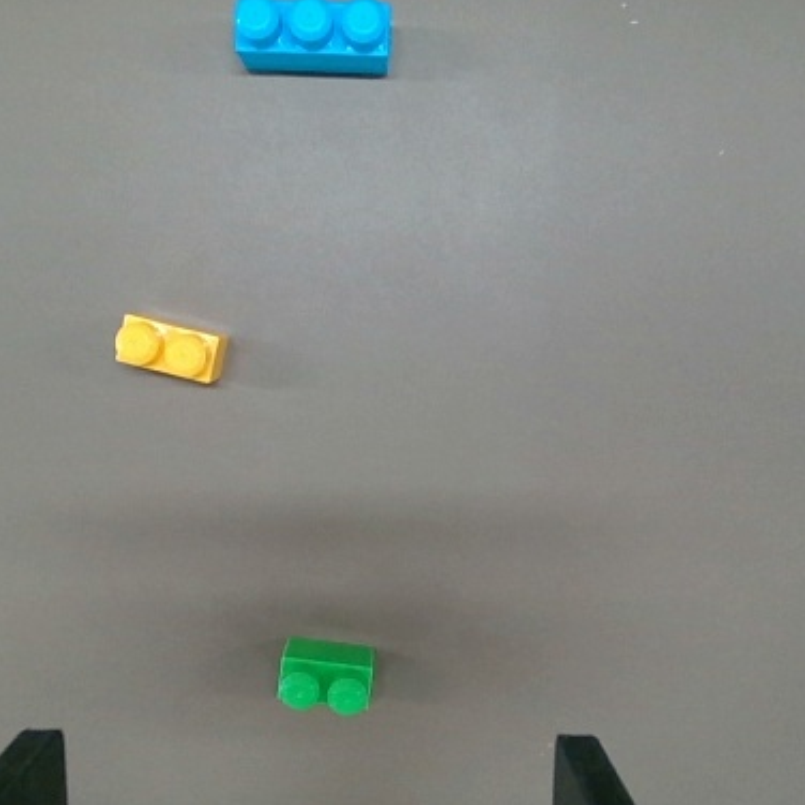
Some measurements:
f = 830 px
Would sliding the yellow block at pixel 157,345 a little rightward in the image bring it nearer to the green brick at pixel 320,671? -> yes
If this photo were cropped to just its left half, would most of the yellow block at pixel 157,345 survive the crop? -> yes
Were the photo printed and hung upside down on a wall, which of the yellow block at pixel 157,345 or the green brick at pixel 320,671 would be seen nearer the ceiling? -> the green brick
